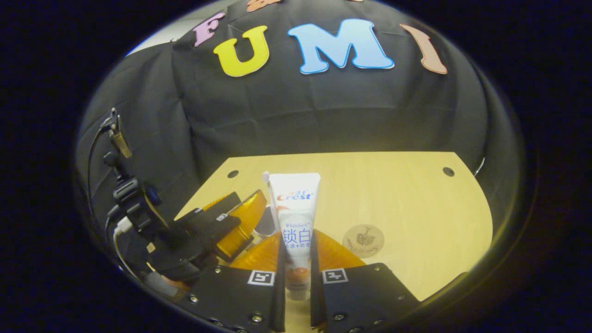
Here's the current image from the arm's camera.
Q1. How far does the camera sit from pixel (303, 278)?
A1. 11.2 centimeters

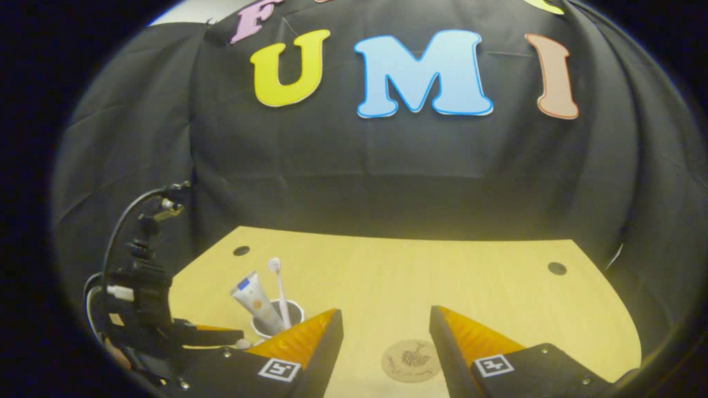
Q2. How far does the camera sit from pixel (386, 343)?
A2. 24.6 centimeters

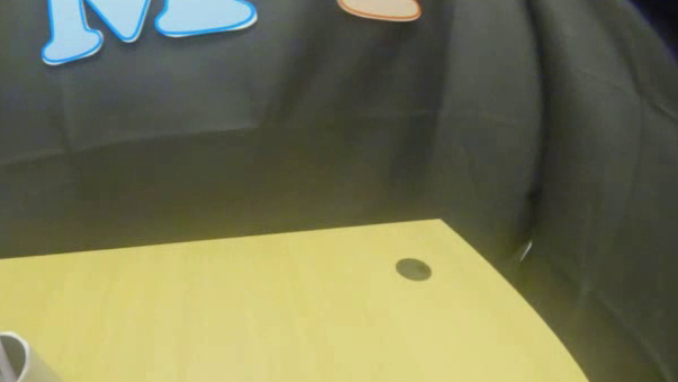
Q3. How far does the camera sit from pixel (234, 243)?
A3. 54.0 centimeters

